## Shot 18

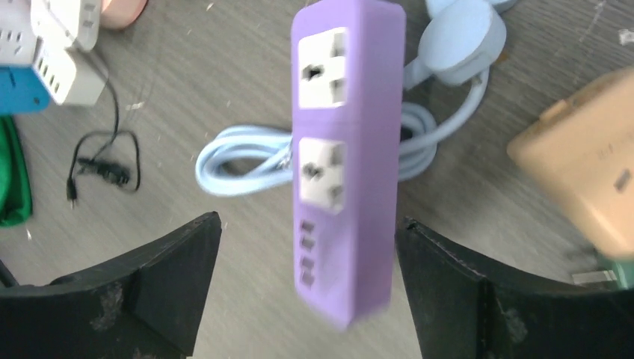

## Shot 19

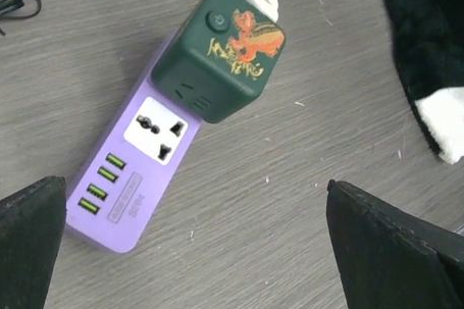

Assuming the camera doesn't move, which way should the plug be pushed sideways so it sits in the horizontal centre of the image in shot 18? left
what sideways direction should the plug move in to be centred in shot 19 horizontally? right
